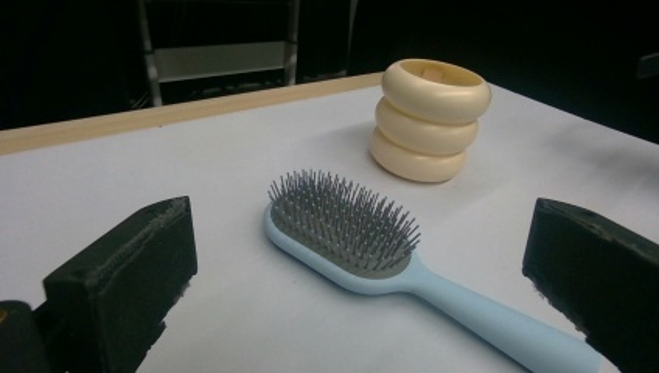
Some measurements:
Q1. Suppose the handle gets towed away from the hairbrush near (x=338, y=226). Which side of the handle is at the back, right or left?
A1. left

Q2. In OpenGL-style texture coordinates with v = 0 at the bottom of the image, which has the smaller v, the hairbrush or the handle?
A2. the handle

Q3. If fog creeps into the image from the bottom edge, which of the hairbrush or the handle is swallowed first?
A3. the handle

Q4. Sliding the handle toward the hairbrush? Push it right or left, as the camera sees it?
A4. left

